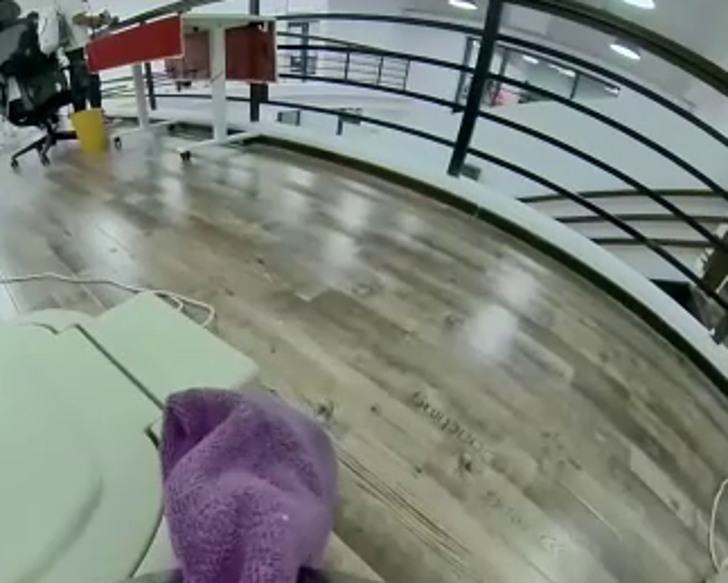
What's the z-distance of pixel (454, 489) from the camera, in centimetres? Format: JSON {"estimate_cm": 54.2}
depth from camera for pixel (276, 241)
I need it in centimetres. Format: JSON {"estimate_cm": 111.4}
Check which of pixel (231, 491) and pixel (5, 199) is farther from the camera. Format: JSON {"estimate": "pixel (5, 199)"}
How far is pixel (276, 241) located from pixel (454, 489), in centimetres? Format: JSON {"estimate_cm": 87.9}
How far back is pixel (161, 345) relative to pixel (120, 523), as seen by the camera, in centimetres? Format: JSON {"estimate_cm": 7.7}
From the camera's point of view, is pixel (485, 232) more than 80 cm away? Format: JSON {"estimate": true}
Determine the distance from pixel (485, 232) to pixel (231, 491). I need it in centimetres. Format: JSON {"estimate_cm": 162.3}
